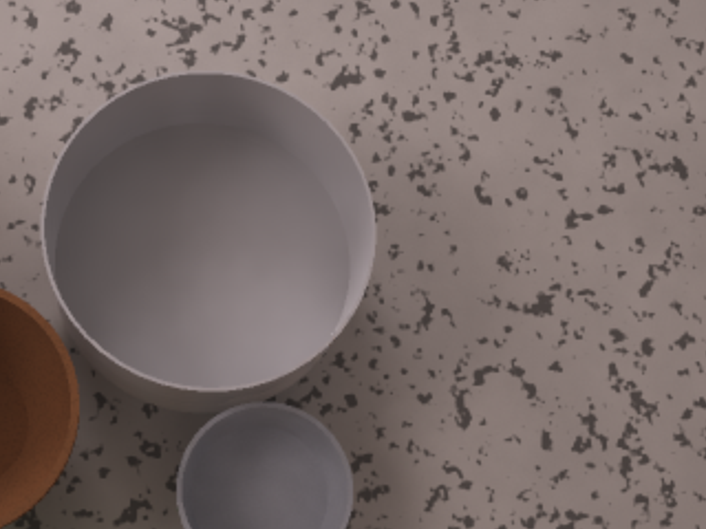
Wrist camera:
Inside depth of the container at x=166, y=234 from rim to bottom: 5.3 cm
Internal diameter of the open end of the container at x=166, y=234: 13.2 cm
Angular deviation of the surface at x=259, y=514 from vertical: 90 deg
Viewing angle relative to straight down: 19 deg
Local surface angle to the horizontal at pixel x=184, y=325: 0 deg
